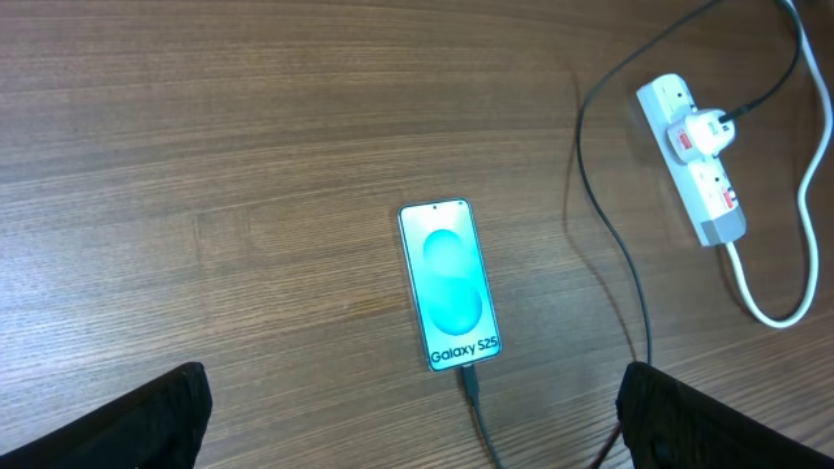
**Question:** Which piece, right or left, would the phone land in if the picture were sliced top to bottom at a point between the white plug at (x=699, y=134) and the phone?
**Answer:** left

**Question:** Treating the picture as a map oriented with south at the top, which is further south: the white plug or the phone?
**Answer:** the white plug

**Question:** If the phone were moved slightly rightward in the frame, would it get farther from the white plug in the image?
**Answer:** no

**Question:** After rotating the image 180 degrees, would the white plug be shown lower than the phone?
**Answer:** yes

